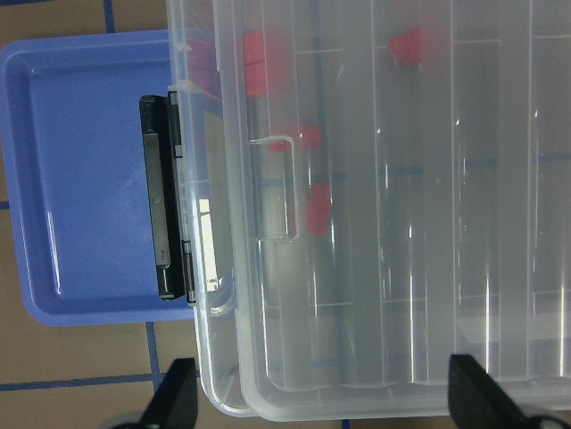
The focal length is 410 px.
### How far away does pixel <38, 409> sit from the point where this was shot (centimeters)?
54.0 cm.

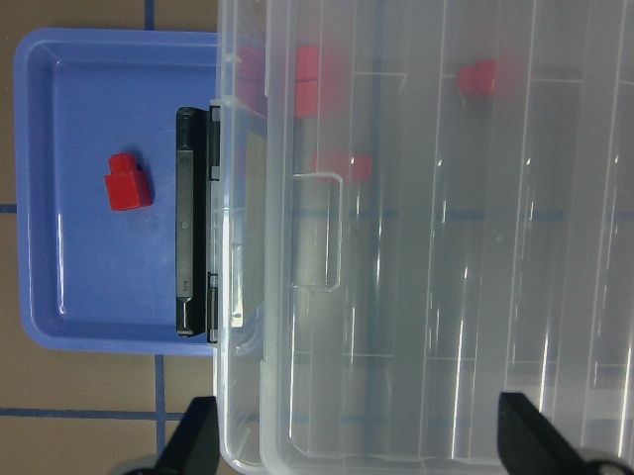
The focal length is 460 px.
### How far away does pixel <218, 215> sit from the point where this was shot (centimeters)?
34.0 cm.

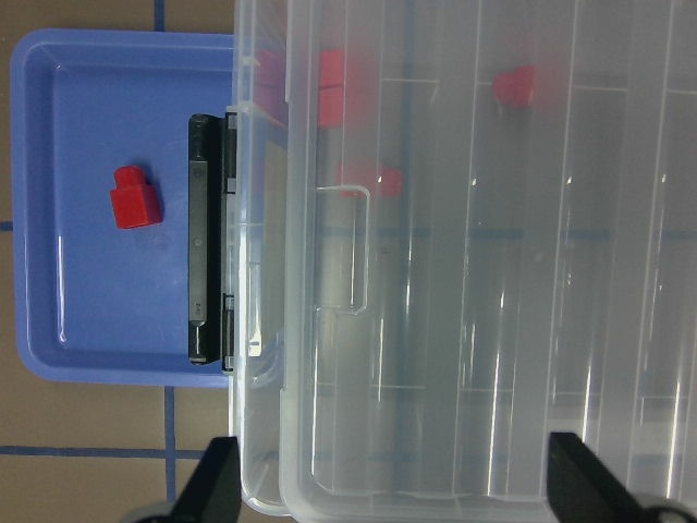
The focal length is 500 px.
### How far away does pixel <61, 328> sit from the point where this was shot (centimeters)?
51.4 cm.

